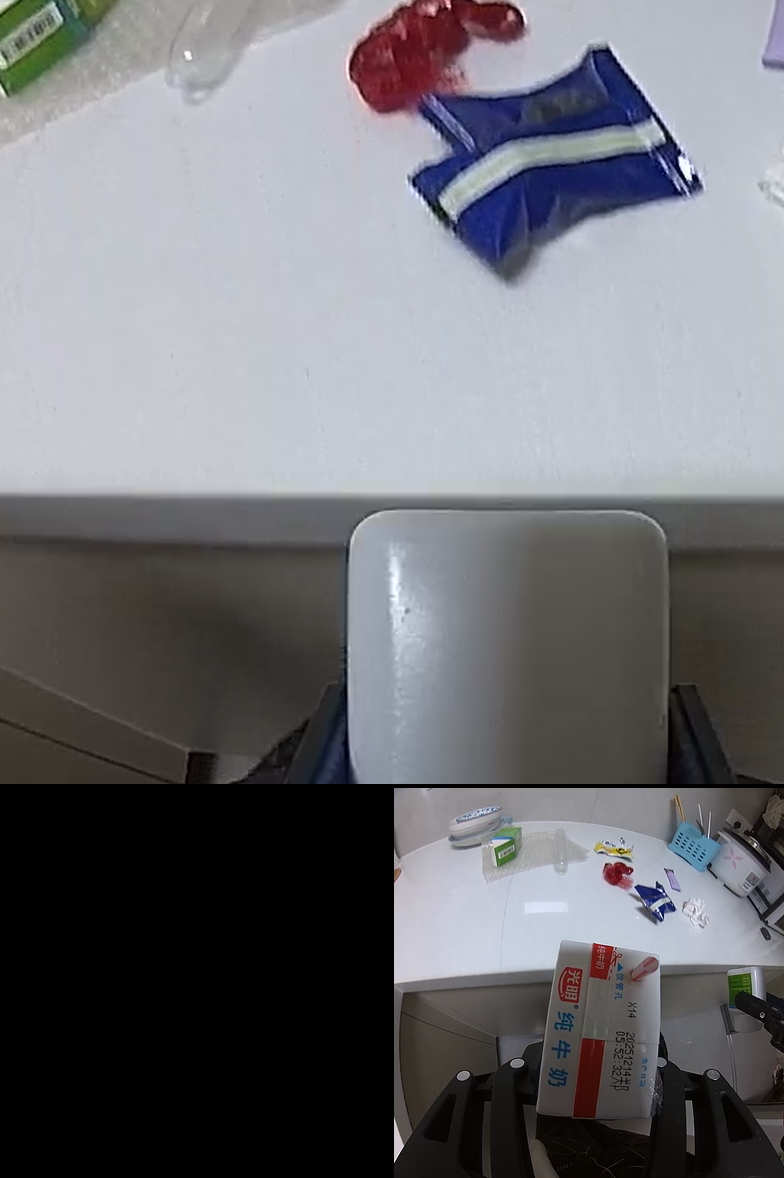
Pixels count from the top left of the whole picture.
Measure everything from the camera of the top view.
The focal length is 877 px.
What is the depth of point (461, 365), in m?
0.27
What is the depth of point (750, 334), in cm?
26.2
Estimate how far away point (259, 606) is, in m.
0.41
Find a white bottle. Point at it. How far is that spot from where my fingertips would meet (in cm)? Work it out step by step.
Where the fingertips would meet: pixel (528, 739), depth ≈ 12.9 cm
White bottle: pixel (507, 709), depth ≈ 10.0 cm
Ahead = object depth − fingertip depth = 10.0 − 12.9 = -2.9 cm
Right of the fingertips ≈ -0.3 cm
Down from the fingertips ≈ -1.2 cm
Total distance = √(ahead² + right² + down²) = √((-2.9)² + (-0.3)² + (-1.2)²) = 3.2 cm
